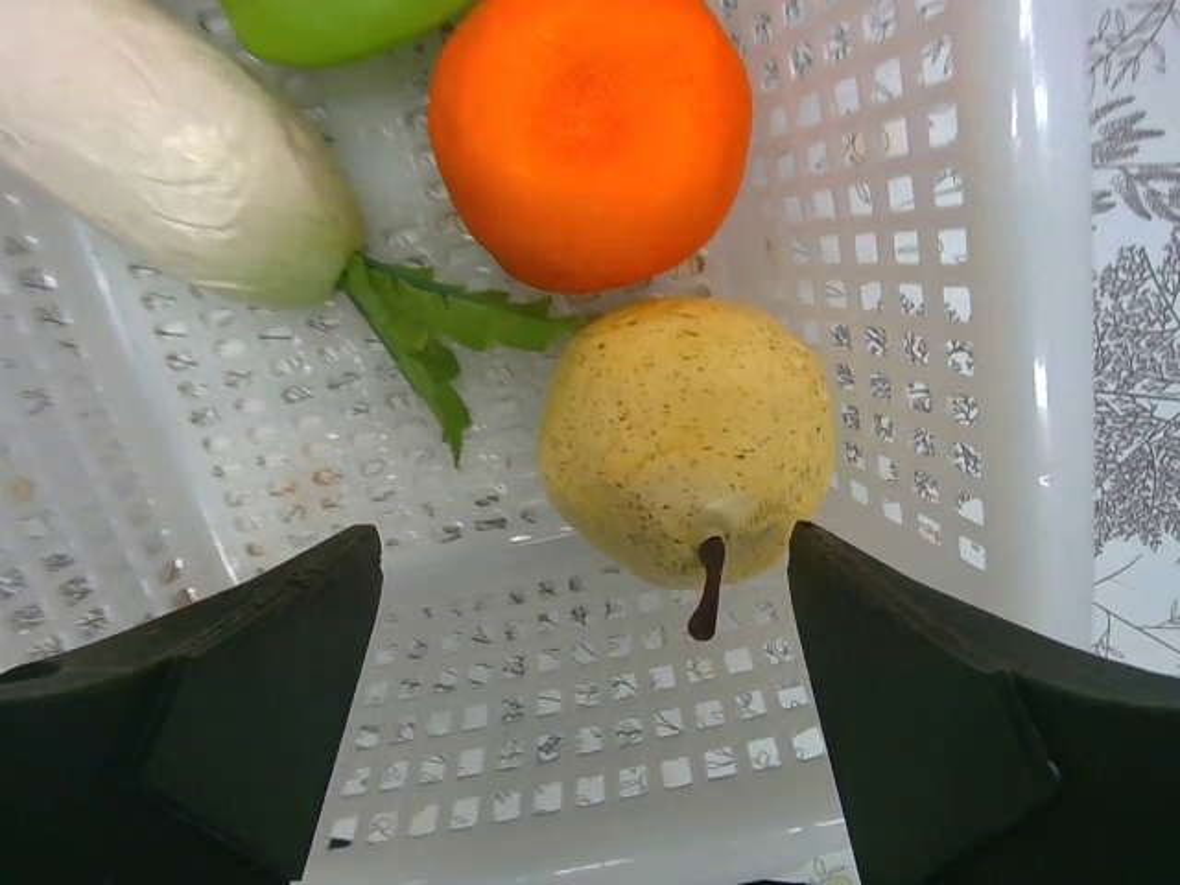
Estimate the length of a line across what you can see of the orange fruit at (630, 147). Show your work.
Physical size: about 6.9 cm
Edge pixels: (434, 147), (747, 147)
Apparent size = 747 - 434 = 313 px
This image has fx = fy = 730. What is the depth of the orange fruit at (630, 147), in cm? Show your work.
Distance from the camera = focal length * physical size / apparent size = 730 * 6.9 / 313 = 16.1 cm
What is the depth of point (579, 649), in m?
0.210
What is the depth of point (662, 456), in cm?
14.5
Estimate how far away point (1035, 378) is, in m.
0.122
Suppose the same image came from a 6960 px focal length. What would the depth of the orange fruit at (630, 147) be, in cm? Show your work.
Distance from the camera = focal length * physical size / apparent size = 6960 * 6.9 / 313 = 153.4 cm
